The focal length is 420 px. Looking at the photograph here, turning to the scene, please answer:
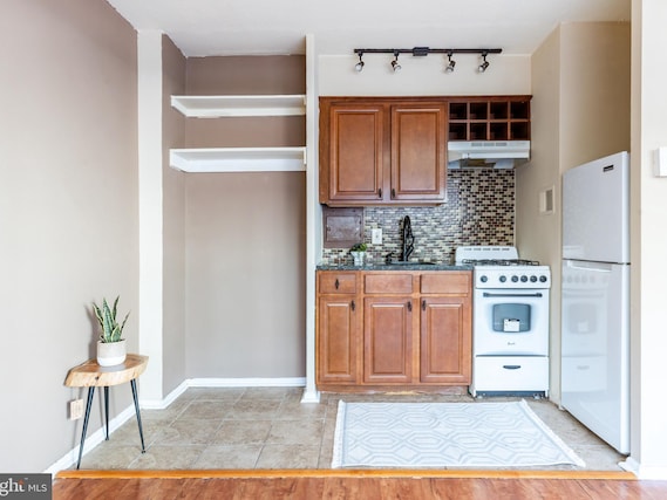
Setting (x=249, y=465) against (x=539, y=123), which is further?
(x=539, y=123)

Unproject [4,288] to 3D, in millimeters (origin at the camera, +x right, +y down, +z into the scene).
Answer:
(-1378, 162, 1794)

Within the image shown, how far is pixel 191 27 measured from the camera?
2.94m

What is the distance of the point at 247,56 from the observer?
339 cm

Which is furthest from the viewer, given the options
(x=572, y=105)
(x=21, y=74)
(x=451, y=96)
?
(x=451, y=96)

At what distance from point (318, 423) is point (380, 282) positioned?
105cm

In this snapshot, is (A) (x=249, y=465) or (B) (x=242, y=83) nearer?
(A) (x=249, y=465)

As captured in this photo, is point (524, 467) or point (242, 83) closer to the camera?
point (524, 467)

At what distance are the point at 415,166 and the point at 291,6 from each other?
141 cm

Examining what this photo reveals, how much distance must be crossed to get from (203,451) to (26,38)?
7.21 ft

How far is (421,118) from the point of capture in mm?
3270

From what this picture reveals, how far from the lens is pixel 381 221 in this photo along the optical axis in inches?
143

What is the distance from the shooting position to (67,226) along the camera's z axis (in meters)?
2.20

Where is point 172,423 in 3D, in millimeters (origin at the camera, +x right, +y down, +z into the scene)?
(-1019, 1104, 2692)

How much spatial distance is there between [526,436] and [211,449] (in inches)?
70.5

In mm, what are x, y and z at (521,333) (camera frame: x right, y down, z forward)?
(1342, 595, 2949)

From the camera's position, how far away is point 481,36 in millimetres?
3047

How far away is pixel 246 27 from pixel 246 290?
194 centimetres

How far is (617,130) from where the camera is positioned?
2810 millimetres

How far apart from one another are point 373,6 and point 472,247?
6.42 feet

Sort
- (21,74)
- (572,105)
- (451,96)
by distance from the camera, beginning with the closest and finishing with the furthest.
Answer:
1. (21,74)
2. (572,105)
3. (451,96)

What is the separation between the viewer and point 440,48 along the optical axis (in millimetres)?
3232

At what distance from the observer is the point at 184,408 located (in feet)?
9.68
